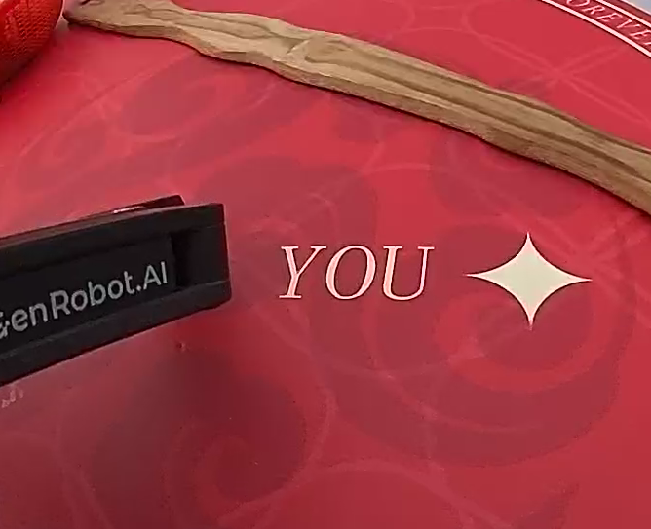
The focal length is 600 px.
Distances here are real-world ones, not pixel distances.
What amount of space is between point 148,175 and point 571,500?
6.52 inches

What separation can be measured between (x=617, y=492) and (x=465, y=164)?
0.345 feet

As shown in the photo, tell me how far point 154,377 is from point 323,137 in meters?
0.094

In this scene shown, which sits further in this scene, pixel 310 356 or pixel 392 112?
pixel 392 112

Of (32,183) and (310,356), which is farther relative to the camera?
(32,183)

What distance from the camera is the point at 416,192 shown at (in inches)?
6.64

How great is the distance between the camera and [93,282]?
3.46 inches

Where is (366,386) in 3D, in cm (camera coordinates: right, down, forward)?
(0.9, 2.7, 13.1)

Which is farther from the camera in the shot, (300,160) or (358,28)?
(358,28)

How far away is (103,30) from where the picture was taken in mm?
313

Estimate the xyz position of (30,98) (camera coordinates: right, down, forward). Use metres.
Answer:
(-0.154, -0.089, 0.277)

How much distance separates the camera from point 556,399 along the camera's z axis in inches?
4.67

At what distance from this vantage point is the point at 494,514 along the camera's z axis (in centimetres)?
10.5

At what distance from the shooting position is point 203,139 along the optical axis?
0.683 ft

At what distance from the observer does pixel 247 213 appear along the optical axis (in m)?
0.176

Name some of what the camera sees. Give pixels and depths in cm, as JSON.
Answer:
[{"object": "long wooden back scratcher", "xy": [514, 124], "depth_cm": 17.2}]

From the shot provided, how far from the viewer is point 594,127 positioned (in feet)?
0.548

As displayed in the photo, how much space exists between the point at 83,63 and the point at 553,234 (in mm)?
253
